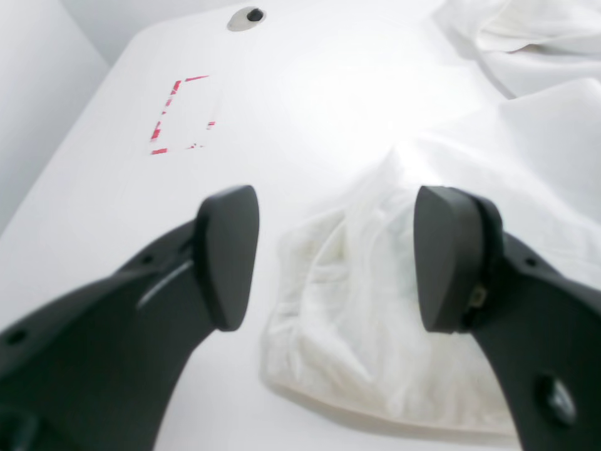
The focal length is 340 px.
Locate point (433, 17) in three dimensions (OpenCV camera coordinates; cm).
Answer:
(16.6, -25.9, 40.7)

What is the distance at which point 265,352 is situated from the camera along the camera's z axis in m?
0.229

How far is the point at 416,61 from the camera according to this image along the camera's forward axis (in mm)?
365

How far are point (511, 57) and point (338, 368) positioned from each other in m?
0.338

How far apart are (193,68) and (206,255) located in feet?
1.762

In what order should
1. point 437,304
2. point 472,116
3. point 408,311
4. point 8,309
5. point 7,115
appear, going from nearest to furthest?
1. point 437,304
2. point 408,311
3. point 472,116
4. point 8,309
5. point 7,115

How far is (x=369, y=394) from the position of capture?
6.63 inches

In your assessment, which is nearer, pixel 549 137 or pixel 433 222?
pixel 433 222

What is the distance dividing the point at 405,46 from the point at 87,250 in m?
0.405

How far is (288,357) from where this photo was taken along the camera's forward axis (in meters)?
0.210

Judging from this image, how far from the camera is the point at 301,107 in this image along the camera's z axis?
38.6 cm

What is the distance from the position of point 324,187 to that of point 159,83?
388 millimetres

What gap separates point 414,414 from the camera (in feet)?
0.522

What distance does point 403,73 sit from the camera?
0.361 meters

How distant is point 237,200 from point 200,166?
29.8cm

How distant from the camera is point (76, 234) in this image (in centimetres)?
37.9

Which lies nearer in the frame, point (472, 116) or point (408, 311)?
point (408, 311)

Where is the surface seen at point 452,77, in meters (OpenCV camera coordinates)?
(0.155, -0.151, 0.331)

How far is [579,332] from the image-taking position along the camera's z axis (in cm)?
5.3

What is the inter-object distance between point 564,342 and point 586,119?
0.198 m

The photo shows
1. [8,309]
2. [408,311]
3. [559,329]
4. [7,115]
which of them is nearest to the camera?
[559,329]

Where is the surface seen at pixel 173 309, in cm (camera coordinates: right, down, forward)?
(-2.8, 1.9, 8.1)

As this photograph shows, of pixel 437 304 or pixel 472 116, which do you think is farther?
pixel 472 116
